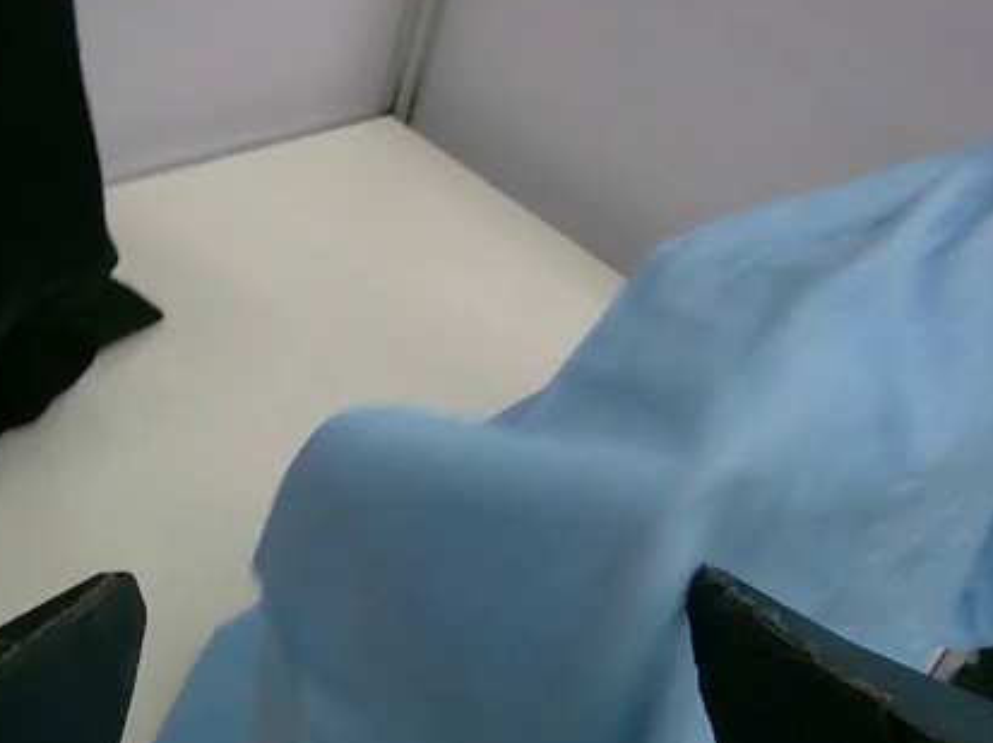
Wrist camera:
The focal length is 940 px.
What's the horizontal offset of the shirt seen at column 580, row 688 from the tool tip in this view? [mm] right by 28 mm
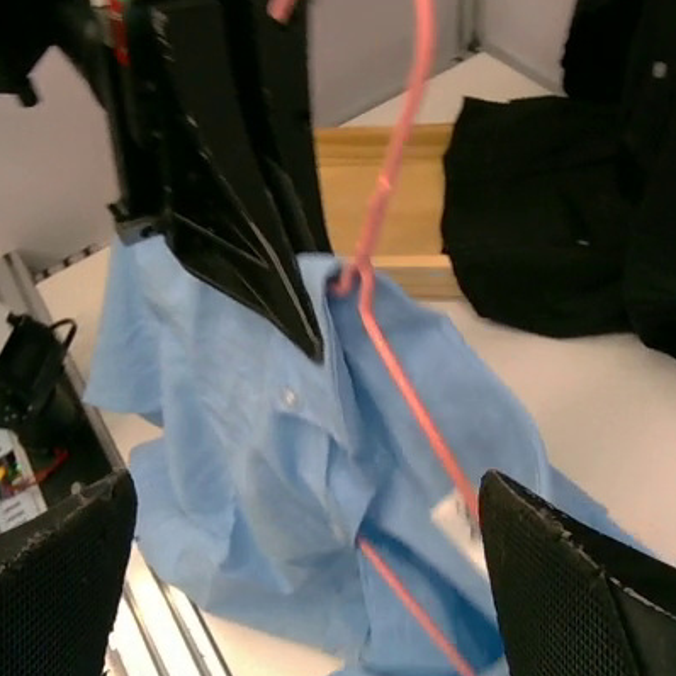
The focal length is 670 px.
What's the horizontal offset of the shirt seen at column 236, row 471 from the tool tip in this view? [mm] left by 40 mm
